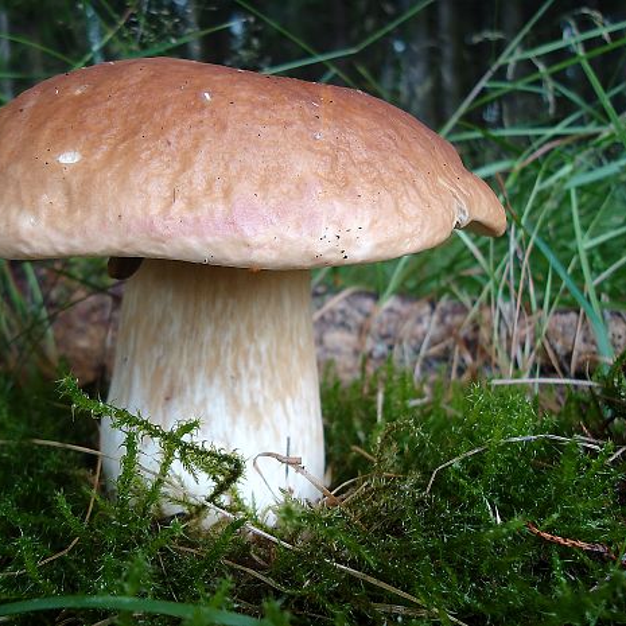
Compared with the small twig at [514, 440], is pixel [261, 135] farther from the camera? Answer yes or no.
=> no
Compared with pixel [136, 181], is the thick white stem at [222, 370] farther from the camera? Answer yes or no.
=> yes
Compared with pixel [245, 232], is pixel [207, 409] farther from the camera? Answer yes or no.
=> yes
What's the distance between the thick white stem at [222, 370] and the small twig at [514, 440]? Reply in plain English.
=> The straight-line distance between the thick white stem at [222, 370] and the small twig at [514, 440] is 81 millimeters.
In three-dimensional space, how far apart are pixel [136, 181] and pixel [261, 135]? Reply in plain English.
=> Pixel [136, 181] and pixel [261, 135] are 30 millimeters apart.
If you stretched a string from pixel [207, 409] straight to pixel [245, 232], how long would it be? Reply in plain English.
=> The segment joining pixel [207, 409] and pixel [245, 232] has a length of 68 millimeters.
